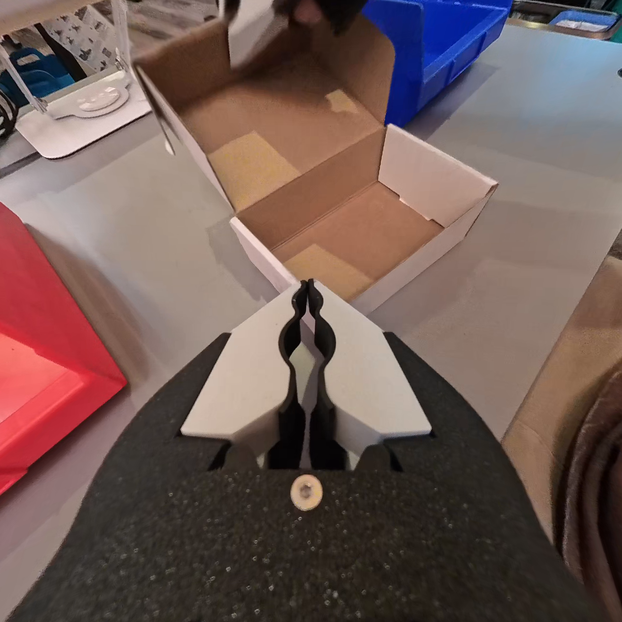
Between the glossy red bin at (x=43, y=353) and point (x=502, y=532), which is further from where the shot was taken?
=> The glossy red bin at (x=43, y=353).
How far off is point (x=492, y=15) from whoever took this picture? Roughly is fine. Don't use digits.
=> Three hundred eight millimetres.
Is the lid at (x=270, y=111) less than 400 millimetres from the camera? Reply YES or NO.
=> YES.
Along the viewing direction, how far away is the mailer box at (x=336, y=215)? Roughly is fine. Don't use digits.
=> Two hundred forty-four millimetres.
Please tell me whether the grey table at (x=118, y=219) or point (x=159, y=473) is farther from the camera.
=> The grey table at (x=118, y=219).
